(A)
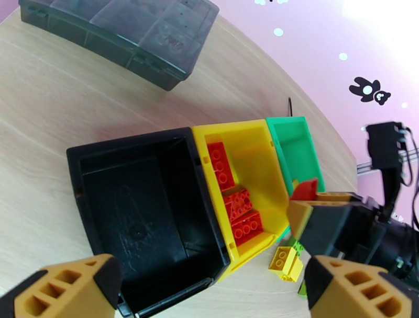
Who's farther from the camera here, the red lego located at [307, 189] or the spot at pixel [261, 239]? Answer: the spot at pixel [261, 239]
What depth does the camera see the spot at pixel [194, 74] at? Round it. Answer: 33 centimetres
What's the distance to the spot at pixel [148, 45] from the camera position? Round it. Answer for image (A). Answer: 22 centimetres
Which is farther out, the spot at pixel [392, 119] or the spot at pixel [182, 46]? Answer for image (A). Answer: the spot at pixel [392, 119]
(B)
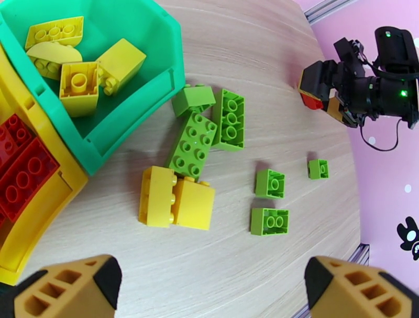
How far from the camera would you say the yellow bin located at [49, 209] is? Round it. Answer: 12 centimetres
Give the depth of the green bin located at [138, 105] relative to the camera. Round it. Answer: 16 centimetres
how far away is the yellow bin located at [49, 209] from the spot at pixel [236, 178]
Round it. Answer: 20 centimetres
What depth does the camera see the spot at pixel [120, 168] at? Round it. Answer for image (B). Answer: 19 centimetres
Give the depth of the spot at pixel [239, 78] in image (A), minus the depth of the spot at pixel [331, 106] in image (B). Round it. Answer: 5 centimetres
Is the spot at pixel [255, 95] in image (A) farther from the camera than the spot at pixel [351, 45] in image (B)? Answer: yes
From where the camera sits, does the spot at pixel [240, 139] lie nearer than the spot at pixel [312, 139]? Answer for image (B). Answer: yes
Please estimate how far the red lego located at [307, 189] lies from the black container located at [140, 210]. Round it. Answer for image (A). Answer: 19 centimetres
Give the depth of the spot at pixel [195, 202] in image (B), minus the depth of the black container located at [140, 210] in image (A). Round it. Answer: -5 centimetres
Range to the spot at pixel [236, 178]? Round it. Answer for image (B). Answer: 25 centimetres
